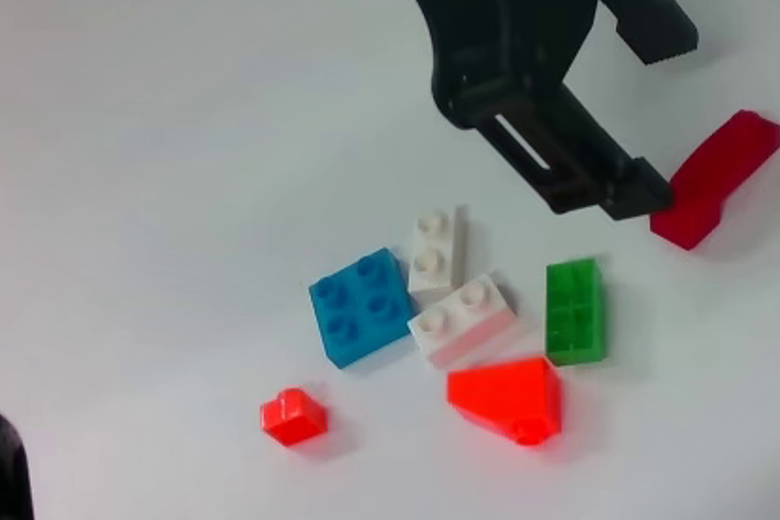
Okay, and how long is the block?
Answer:
Roughly 4.9 centimeters at its longest.
What would you say the width of the block is?
Answer:
It measures about 1.8 centimeters.
the depth at the block?
Answer:
About 35.1 centimeters from the camera.
